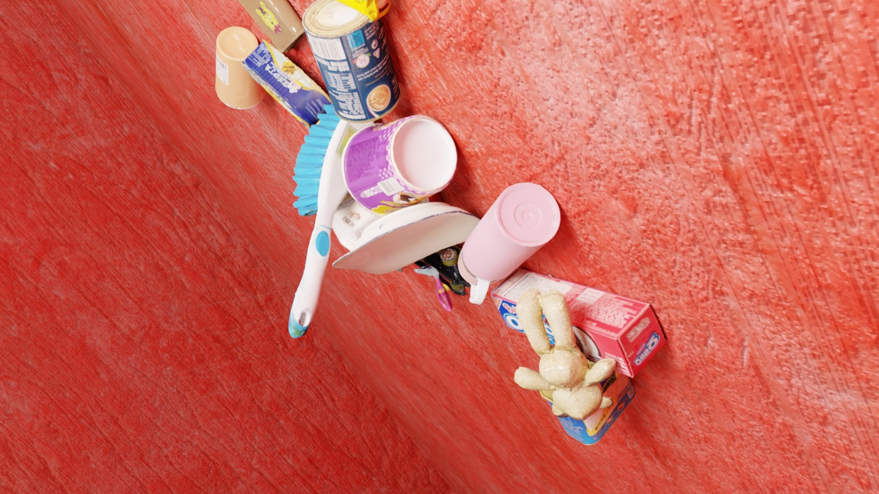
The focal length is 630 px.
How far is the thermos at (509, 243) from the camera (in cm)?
68.6
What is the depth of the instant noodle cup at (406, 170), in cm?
69.8
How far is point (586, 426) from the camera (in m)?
0.707
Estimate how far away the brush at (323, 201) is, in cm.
73.8
